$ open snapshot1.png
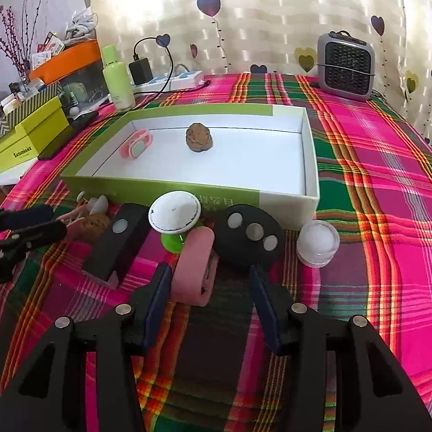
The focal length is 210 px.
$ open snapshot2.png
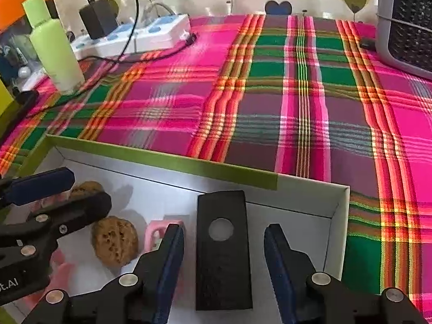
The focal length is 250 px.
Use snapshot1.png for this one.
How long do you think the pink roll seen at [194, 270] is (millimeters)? 48
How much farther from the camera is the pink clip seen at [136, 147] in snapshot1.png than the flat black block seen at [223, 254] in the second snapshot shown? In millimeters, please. 117
